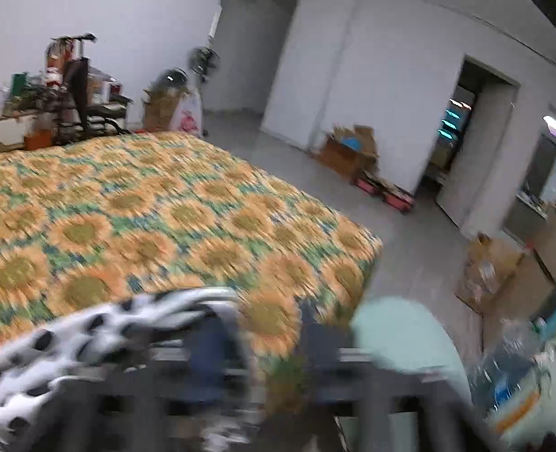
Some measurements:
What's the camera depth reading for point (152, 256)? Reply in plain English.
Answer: The camera is 10.6 in from point (152, 256).
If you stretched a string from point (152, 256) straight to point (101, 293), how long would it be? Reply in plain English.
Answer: Roughly 2.9 in.
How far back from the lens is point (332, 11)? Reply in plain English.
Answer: Depth: 111.4 in.
